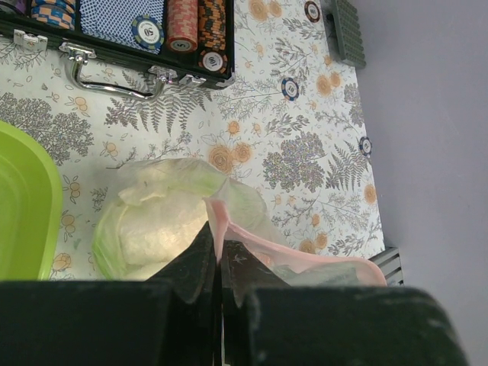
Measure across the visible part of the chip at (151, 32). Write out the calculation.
True size ≈ 3.8 cm
Edges: (132, 32), (163, 32)
Size in the image = 163 − 132 = 31 px
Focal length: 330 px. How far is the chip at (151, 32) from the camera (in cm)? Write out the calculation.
Distance from the camera = focal length × true size / size in the image = 330 × 3.8 / 31 = 40.5 cm
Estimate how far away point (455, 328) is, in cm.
65.1
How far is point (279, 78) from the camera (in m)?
0.543
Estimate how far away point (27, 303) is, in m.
0.033
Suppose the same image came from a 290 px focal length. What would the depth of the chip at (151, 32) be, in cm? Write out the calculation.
Distance from the camera = focal length × true size / size in the image = 290 × 3.8 / 31 = 35.5 cm
